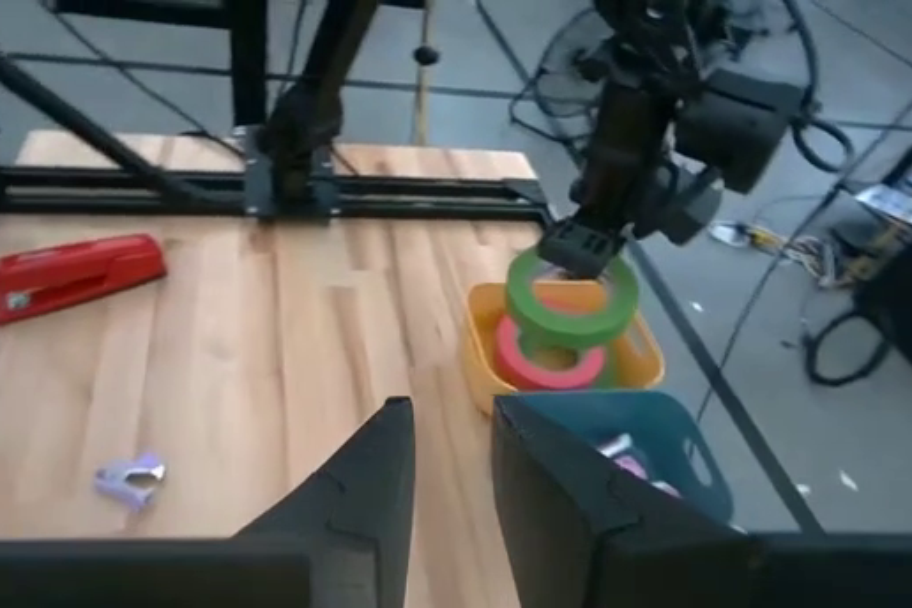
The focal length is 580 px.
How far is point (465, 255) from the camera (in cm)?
78.9
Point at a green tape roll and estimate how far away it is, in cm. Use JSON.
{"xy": [562, 329], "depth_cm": 53.7}
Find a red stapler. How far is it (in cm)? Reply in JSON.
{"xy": [45, 280], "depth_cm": 59.4}
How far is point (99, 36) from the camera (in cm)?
273.1
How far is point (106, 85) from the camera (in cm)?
245.7
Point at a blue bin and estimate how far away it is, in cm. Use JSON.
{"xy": [598, 414], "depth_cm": 58.4}
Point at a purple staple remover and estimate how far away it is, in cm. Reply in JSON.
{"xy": [119, 479], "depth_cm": 49.8}
